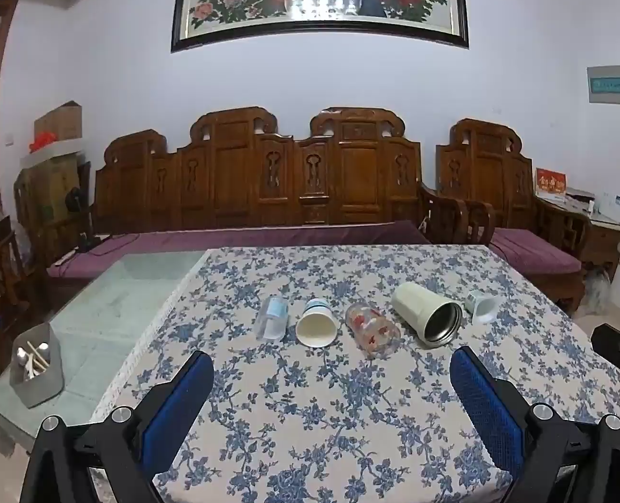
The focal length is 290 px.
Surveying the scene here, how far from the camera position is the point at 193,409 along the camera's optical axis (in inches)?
3.70

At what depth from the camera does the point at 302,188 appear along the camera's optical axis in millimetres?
1576

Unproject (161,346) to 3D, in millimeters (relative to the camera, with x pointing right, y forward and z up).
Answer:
(-293, 500, -180)

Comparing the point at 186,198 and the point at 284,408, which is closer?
the point at 284,408

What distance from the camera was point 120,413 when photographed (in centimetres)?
6.7

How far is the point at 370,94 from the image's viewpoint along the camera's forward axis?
1.46m

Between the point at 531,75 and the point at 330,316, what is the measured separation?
2.11 metres

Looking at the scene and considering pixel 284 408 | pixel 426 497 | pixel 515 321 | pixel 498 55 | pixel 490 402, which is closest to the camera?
pixel 490 402

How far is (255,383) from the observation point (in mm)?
423

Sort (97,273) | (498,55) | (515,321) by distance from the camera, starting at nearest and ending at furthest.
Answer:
(515,321) < (97,273) < (498,55)

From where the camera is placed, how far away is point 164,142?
5.175ft

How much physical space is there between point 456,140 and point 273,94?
108.6 centimetres

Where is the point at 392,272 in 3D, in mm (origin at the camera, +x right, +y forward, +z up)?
(222, 769, -56)

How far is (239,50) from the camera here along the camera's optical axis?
1.39 metres

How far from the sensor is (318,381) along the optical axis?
429 millimetres

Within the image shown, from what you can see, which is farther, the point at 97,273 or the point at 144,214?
the point at 144,214

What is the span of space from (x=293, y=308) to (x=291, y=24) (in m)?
1.60

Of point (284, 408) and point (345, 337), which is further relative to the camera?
point (345, 337)

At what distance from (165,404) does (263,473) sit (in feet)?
0.97

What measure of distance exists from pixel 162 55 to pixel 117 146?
0.66 m

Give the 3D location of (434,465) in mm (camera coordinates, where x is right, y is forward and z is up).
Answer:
(148, 266, -262)

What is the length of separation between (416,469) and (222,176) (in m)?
1.62

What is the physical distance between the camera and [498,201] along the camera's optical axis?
1.51 meters
